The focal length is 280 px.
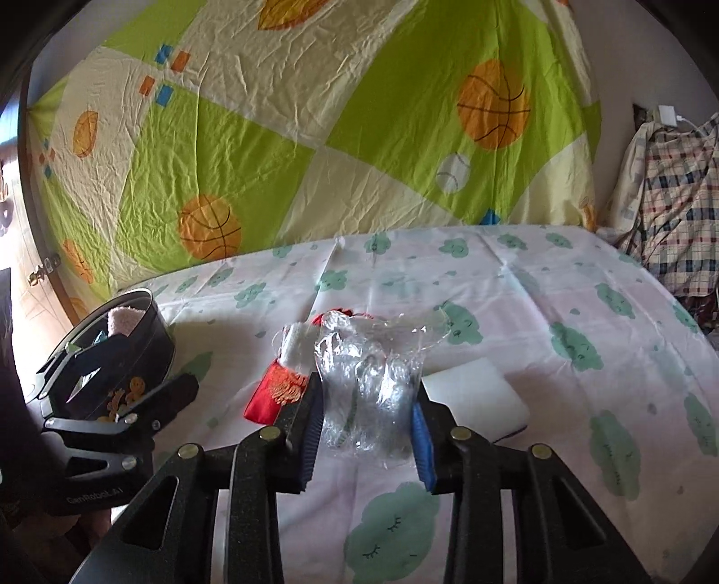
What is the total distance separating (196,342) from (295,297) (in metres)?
0.139

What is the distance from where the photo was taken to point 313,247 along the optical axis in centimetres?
46.6

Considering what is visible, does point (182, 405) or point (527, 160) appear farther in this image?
point (527, 160)

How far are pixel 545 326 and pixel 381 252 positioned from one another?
258 millimetres

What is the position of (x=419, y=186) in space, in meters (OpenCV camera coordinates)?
(0.094, -0.205, 0.420)

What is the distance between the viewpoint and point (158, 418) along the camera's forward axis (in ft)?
0.313

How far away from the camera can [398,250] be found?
403mm

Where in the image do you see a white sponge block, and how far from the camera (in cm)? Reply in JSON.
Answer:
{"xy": [477, 395], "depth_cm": 14.6}

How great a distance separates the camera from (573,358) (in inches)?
6.98

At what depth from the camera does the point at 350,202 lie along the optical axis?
17.68 inches

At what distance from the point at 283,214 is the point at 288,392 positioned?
1.220 feet

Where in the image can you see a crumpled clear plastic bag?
(369, 387)

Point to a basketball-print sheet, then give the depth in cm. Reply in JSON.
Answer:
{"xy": [315, 134], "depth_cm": 36.1}

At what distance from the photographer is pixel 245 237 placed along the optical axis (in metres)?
0.479

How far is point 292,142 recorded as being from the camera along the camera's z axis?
0.367 metres

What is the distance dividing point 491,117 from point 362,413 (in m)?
0.460

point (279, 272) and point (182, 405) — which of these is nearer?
point (182, 405)

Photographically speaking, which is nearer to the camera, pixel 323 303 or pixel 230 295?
pixel 323 303

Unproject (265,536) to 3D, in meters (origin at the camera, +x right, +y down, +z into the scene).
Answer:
(-0.020, 0.047, 0.040)

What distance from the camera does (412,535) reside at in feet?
0.353
